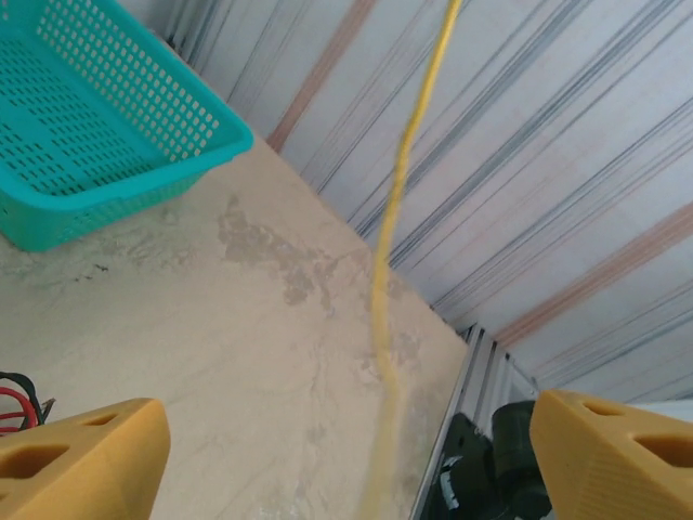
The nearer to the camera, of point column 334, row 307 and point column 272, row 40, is point column 334, row 307.
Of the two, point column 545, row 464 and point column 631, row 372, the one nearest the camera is point column 545, row 464.
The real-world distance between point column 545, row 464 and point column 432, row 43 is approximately 0.62 m.
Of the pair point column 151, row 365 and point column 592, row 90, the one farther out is point column 592, row 90.
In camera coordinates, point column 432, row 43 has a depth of 0.60 m.
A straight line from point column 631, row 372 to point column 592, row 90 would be 0.42 m long.
